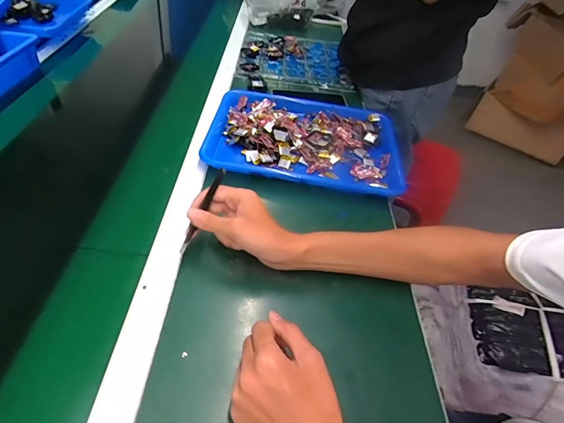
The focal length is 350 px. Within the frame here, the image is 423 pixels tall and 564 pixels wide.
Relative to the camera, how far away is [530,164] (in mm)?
1996

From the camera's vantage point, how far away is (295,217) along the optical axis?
0.549 metres

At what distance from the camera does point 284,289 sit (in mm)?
437

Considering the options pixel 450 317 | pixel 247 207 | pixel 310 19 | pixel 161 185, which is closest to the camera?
pixel 247 207

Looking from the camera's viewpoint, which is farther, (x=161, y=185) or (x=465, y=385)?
(x=465, y=385)

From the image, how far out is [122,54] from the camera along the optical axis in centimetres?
134.3

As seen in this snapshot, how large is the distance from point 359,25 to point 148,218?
2.109ft

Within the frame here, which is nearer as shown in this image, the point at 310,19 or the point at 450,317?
the point at 450,317

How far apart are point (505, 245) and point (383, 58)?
1.855 ft

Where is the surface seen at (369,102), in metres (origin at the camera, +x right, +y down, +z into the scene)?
(0.186, -0.236, 0.791)

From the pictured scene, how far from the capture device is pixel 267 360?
0.302 m

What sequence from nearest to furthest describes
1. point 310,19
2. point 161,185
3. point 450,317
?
point 161,185 → point 450,317 → point 310,19

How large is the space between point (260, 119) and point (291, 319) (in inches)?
15.03

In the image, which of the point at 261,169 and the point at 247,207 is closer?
the point at 247,207

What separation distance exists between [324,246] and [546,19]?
1893 millimetres

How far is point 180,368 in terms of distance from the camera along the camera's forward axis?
361 millimetres

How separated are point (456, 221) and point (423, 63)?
163.7 centimetres

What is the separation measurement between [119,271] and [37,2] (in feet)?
2.876

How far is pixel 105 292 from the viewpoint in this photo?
0.407 meters

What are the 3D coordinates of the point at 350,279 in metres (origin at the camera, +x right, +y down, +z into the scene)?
(0.085, 0.086, 0.459)

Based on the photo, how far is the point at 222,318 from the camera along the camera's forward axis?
40.5 cm

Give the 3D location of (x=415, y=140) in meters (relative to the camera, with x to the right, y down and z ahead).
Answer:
(0.301, -0.163, 0.845)

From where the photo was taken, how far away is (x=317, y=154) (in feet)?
2.045
